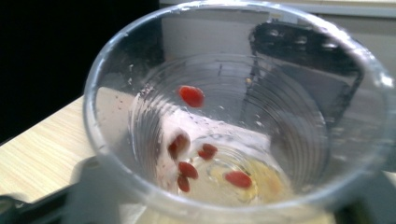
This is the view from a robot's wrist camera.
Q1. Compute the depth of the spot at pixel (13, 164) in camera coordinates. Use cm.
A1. 42.5cm.

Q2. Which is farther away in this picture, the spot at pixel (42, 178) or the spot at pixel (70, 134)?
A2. The spot at pixel (70, 134).

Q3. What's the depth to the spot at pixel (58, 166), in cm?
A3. 41.4cm.

